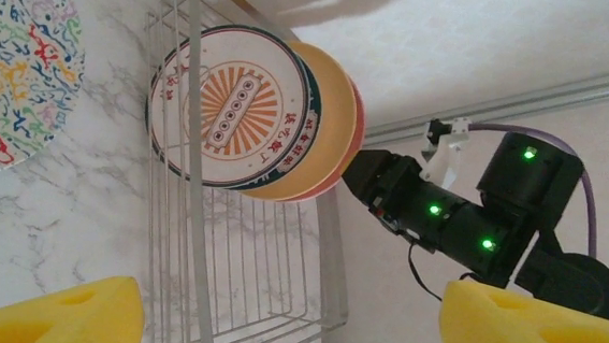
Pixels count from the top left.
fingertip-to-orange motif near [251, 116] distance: 36.6 cm
